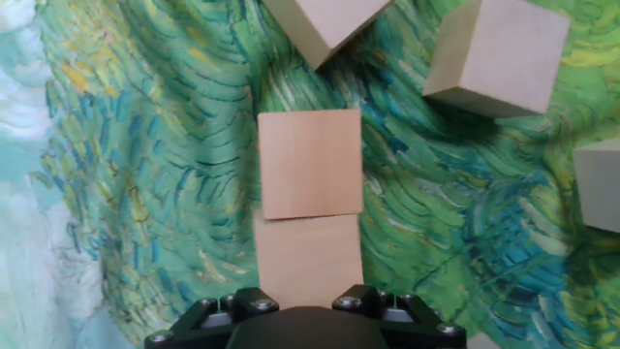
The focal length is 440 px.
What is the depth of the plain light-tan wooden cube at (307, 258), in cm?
25.4
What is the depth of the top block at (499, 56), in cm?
27.2
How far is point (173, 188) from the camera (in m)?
0.29
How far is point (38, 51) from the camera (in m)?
0.28
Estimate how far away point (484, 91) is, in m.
0.26
